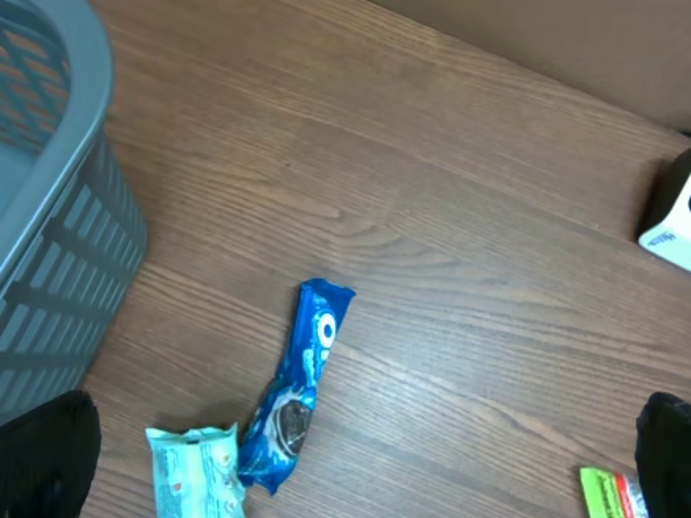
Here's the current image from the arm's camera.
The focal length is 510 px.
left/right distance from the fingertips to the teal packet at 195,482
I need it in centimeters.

Approximately 13.4 cm to the left.

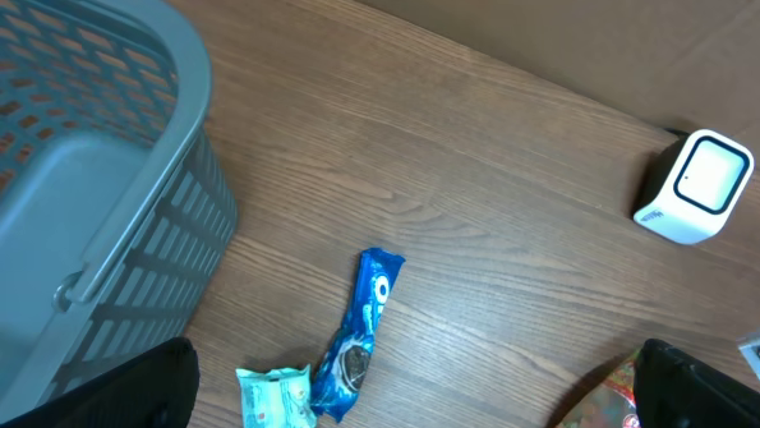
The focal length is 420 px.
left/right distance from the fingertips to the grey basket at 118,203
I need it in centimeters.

Approximately 15.7 cm to the left.

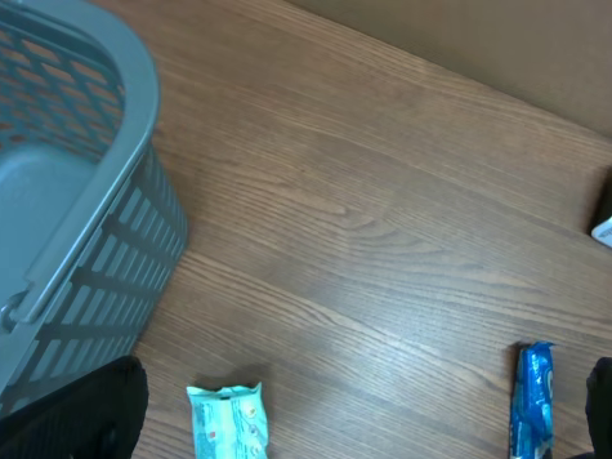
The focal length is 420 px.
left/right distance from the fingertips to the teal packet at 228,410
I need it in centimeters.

Approximately 13.2 cm to the left.

